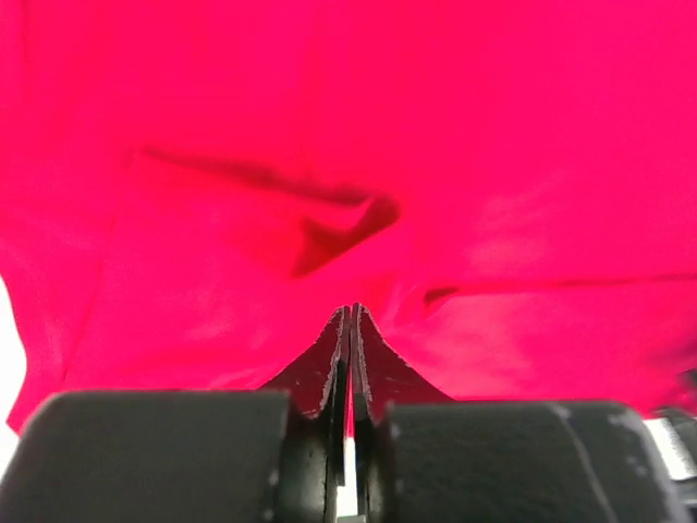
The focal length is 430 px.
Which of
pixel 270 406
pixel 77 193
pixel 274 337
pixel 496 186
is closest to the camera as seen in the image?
pixel 270 406

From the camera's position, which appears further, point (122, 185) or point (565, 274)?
point (565, 274)

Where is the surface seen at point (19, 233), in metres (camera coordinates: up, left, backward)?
(0.014, 0.162, -0.204)

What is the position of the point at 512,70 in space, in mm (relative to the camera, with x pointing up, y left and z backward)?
(94, -77, -207)

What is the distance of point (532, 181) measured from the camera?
0.234 metres

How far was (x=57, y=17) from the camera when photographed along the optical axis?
17.0 cm

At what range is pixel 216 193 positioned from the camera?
0.209 metres

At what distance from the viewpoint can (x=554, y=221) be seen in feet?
0.816

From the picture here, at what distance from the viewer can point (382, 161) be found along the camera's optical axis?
0.216 metres

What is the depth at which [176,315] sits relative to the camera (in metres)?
0.237

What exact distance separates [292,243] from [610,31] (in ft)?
0.619

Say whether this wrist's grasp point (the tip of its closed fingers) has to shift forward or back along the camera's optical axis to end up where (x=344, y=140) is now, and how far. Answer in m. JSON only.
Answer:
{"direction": "forward", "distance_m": 0.059}

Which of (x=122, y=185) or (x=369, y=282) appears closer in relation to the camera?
(x=122, y=185)

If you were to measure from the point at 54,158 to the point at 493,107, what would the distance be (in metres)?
0.209

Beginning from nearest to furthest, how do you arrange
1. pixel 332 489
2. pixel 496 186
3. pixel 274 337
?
1. pixel 332 489
2. pixel 496 186
3. pixel 274 337

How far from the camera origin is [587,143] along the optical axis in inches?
9.02

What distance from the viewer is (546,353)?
0.981 feet

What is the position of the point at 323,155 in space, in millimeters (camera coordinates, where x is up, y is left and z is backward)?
(53, 15, -210)

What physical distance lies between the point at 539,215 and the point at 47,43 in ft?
0.825

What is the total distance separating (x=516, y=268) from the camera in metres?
0.261

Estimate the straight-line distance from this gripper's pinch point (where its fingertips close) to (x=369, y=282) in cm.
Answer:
9.7

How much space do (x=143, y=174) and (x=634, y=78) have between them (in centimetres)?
25.0

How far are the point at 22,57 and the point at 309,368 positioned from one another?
0.188 meters

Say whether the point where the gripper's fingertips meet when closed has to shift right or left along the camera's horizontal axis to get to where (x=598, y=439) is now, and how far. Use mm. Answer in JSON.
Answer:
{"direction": "right", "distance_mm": 20}

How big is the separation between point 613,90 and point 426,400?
218mm

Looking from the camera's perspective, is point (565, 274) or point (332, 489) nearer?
point (332, 489)

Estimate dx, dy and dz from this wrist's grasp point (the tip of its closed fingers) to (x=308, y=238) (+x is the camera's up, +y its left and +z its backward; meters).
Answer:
(0.032, 0.023, -0.079)
